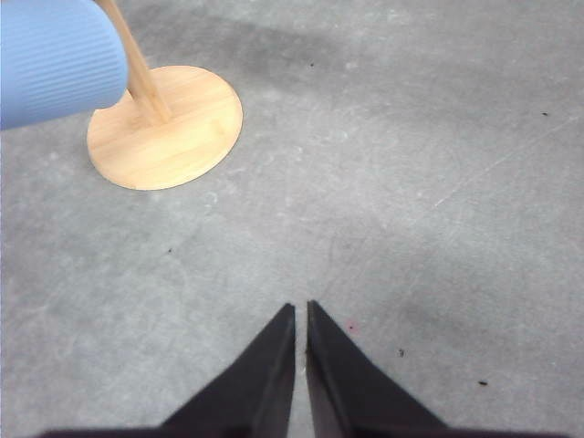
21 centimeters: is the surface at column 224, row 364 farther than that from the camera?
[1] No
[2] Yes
[2] Yes
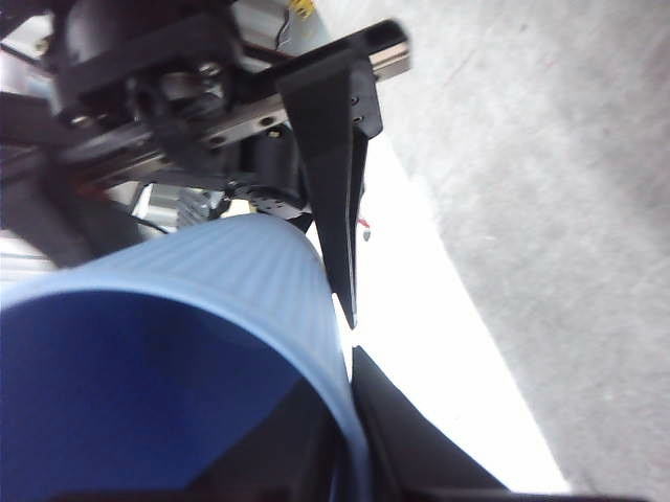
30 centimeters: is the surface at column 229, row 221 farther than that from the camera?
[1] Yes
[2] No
[2] No
